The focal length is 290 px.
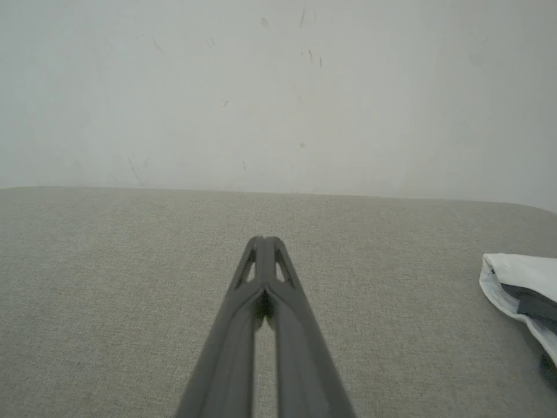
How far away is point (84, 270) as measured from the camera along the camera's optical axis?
30.5cm

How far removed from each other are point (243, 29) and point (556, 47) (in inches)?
21.01

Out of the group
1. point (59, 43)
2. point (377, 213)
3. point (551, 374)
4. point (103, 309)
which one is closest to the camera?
point (551, 374)

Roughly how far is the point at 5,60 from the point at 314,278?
2.496 ft

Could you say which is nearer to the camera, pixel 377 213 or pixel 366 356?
pixel 366 356

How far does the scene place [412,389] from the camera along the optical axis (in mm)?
211

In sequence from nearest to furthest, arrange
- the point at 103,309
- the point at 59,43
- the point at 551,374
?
the point at 551,374 → the point at 103,309 → the point at 59,43

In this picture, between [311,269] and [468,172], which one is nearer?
[311,269]

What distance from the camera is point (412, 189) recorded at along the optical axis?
2.079 feet

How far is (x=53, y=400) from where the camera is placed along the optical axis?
197 millimetres

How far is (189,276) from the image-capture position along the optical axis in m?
0.300

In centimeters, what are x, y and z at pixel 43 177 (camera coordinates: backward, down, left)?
(-69.7, -7.9, 60.3)

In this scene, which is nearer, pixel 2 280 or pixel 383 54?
pixel 2 280

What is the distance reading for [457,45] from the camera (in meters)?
0.487

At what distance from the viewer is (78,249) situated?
33.8 cm

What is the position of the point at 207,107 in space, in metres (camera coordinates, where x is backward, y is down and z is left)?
(-0.574, -0.204, 0.145)

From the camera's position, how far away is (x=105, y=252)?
332 millimetres

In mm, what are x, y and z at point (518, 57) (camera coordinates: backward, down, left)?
(-489, -261, -412)

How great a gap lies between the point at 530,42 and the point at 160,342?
0.698 metres

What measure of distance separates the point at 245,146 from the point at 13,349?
48.5cm

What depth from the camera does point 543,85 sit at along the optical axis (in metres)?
0.507

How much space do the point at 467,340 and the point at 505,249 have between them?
178 mm

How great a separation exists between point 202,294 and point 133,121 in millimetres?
483
